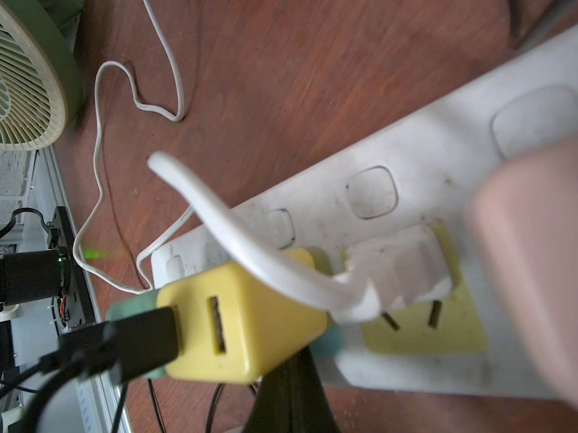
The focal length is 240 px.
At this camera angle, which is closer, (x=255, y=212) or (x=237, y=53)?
(x=255, y=212)

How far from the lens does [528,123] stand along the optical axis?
6.0 centimetres

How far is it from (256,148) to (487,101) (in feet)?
0.36

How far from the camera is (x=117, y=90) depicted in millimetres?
268

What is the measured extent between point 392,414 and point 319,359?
0.152 ft

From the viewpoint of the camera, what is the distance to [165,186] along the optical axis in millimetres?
213

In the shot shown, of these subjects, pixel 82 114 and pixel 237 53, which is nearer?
pixel 237 53

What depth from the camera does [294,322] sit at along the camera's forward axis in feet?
0.22

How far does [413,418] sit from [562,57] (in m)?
0.12

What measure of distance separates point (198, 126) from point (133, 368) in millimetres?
159

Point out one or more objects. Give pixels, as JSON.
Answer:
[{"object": "white plug", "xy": [399, 270]}]

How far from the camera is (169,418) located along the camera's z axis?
0.730ft

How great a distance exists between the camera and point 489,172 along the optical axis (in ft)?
0.21

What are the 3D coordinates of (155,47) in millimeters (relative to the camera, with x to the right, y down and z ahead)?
(-118, -139, 216)

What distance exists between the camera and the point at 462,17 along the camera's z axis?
8.4 centimetres

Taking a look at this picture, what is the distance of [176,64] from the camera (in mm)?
194

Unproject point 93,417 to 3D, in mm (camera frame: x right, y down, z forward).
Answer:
(-259, 248, 329)

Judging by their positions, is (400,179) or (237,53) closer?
(400,179)
